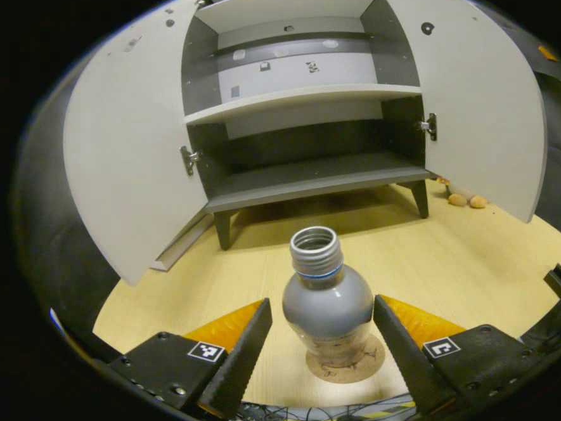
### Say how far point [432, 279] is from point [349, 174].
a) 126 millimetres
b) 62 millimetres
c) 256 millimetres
c

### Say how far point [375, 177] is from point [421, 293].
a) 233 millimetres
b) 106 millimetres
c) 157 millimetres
a

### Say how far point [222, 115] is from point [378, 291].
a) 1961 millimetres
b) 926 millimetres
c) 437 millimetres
c

